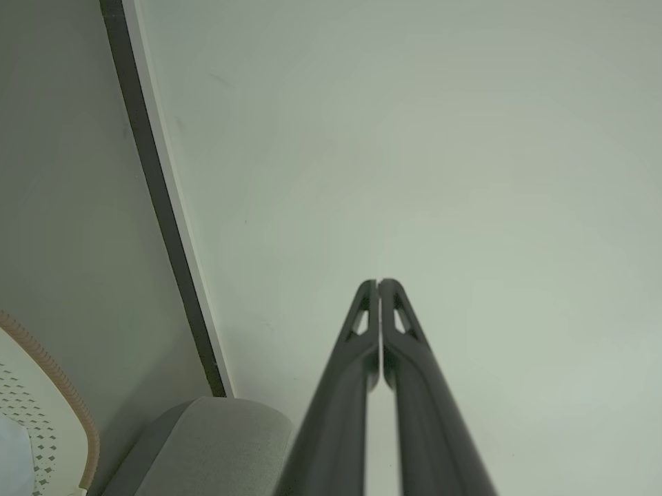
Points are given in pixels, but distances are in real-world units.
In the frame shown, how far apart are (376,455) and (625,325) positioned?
0.784m

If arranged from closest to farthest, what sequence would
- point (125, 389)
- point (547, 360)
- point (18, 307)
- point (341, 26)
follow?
point (18, 307) → point (341, 26) → point (125, 389) → point (547, 360)

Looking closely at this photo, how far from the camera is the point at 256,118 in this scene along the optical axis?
0.678 meters

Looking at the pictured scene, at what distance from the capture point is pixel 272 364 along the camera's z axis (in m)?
0.938

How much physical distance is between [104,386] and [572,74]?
3.357 feet

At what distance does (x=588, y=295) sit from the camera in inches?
28.49

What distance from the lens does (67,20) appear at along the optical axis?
56.6 centimetres

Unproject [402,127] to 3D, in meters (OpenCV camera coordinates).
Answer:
(0.138, -0.232, 0.645)

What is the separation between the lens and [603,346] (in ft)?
2.531

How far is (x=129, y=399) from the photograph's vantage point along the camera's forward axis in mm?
701

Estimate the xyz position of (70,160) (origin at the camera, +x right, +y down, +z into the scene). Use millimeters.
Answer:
(-416, -140, 582)

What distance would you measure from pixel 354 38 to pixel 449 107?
21.0cm

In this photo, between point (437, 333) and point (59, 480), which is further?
point (437, 333)

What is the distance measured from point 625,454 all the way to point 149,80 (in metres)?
1.623

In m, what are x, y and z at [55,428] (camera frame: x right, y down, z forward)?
(-0.338, 0.221, 0.426)

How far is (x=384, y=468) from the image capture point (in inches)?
40.81

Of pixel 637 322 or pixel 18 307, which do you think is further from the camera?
pixel 637 322

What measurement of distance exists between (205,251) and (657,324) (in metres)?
1.121

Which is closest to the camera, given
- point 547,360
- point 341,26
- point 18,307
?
point 18,307

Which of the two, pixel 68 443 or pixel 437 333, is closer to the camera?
pixel 68 443

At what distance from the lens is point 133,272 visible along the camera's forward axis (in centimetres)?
72.4

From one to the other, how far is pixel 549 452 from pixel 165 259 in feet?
4.090

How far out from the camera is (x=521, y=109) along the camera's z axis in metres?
0.597
